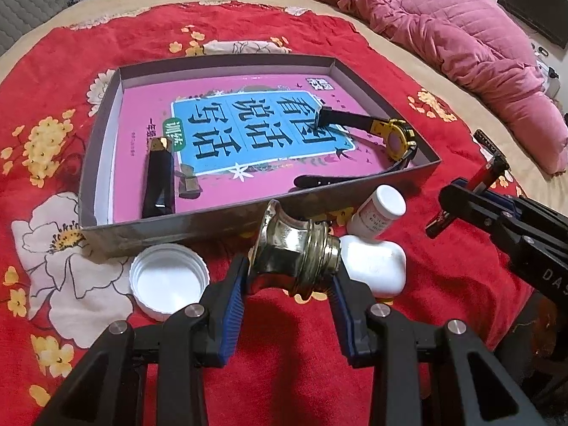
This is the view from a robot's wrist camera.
<question>Which way do you tap the red lighter, right or left in this view, to open the gap between it and the small white bottle at (378, 211)?
A: left B: right</question>
<answer>B</answer>
<question>In a mirror-image copy of this picture, where would the black-and-gold watch be relative to the red lighter: left or right?
A: right B: left</question>
<answer>A</answer>
<question>Knock the pink book into the small white bottle at (378, 211): which way does the small white bottle at (378, 211) go on camera, right or left?
A: left B: right</question>
<answer>B</answer>
<question>If I pad the canvas so the dark flat bar ends up centred, which side needs no padding, left or right?
A: left B: right</question>
<answer>B</answer>
<question>If the items were numbered upward starting from the bottom of the picture, which of the shiny metal threaded fitting or the black-and-gold watch gets the larger number?
A: the black-and-gold watch B: the shiny metal threaded fitting</question>
<answer>A</answer>
<question>If a robot wrongly reported which side of the dark flat bar the black-and-gold watch is on, what did it report, left or right?
A: right B: left</question>
<answer>B</answer>
